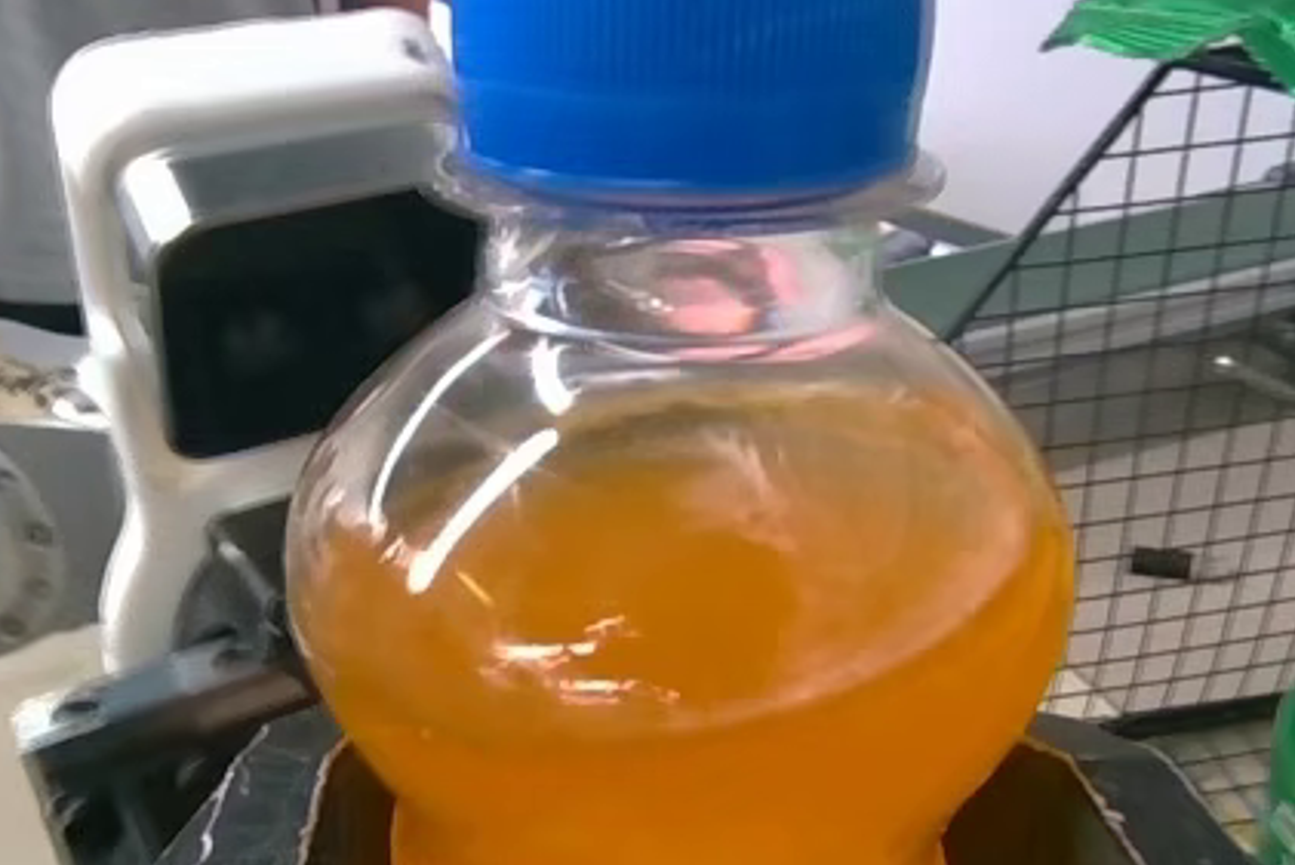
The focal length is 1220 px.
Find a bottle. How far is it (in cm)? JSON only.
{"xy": [681, 561], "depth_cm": 7.2}
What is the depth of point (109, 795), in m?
0.131
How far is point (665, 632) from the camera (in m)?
0.071
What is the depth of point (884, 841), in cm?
7.7
